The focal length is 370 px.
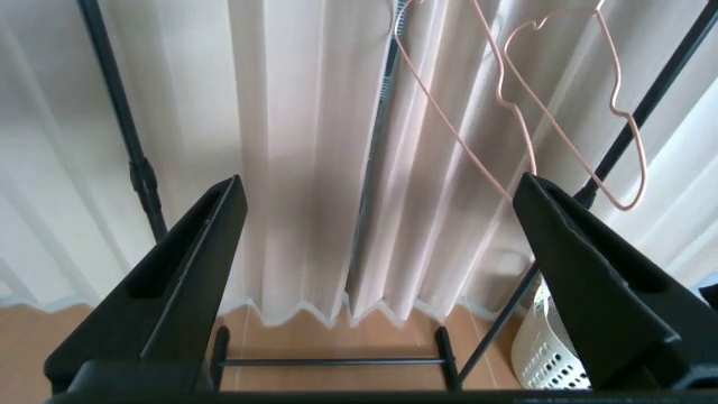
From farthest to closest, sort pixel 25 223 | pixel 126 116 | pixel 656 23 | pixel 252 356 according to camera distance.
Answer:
1. pixel 252 356
2. pixel 25 223
3. pixel 656 23
4. pixel 126 116

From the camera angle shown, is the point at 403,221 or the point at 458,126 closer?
the point at 458,126

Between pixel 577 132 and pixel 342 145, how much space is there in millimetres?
569

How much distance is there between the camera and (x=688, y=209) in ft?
3.531

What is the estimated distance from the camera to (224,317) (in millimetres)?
1268

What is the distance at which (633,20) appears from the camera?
722 millimetres

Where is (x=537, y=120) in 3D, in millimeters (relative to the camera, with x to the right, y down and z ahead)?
(397, -178, 801)

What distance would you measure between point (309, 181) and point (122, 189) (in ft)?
1.529

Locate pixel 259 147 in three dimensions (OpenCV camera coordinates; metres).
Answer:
(-0.216, -0.121, 0.815)

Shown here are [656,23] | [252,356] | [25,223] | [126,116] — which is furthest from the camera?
[252,356]

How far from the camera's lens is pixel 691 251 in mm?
1224

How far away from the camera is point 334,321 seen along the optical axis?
4.296ft

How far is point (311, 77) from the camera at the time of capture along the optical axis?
0.767 metres

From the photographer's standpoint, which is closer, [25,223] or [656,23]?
[656,23]

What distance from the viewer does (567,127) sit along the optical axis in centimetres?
89.1

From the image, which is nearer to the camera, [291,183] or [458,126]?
[458,126]

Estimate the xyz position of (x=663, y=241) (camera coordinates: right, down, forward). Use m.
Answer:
(1.005, 0.132, 1.189)

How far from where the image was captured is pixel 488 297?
1337mm

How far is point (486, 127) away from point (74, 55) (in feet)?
2.849

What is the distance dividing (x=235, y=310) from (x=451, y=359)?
76.4 cm

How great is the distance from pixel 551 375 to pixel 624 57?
0.853 meters

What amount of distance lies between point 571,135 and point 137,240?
46.93 inches

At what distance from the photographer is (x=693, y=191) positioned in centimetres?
102.4
